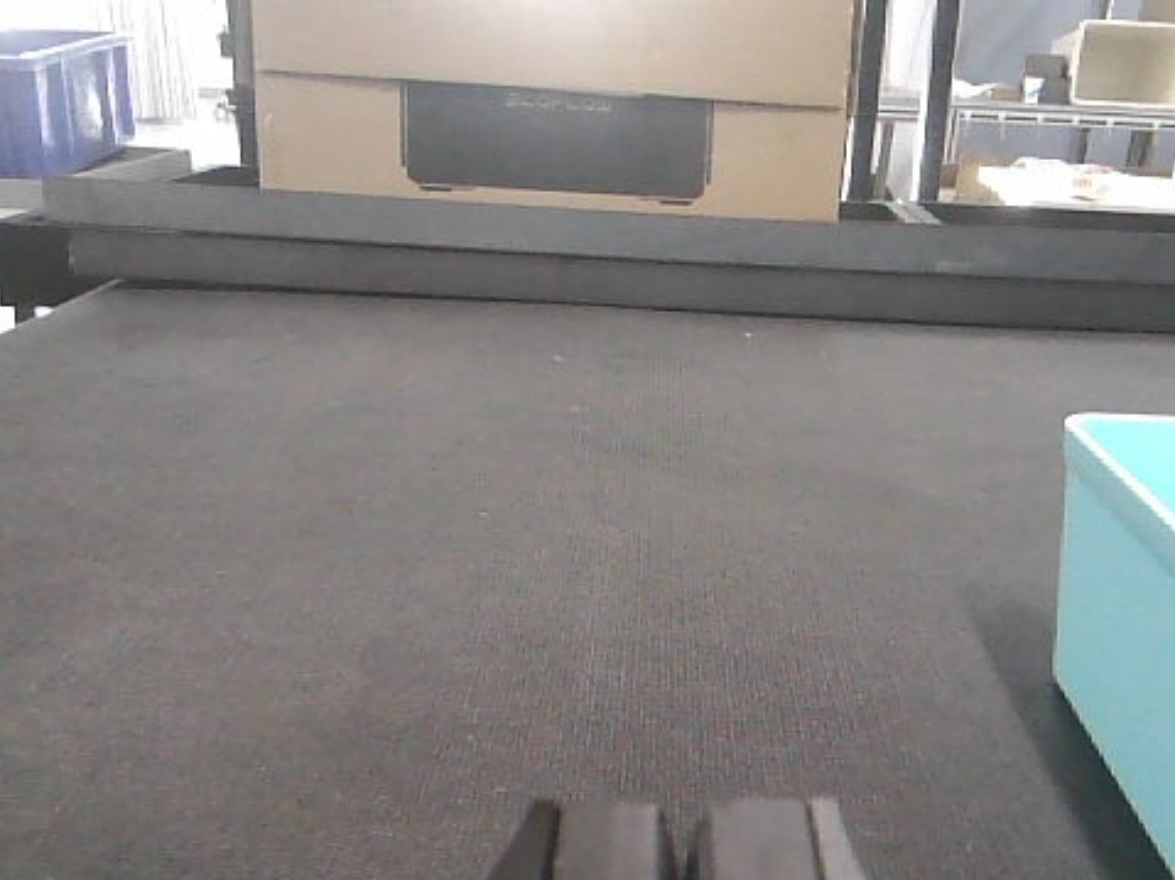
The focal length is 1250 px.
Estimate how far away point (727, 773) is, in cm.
39.7
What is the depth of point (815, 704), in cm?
44.0
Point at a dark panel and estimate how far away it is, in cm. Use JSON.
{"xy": [553, 99], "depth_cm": 96.7}
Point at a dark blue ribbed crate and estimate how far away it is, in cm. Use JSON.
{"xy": [28, 99], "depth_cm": 152.1}
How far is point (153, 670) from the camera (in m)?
0.44
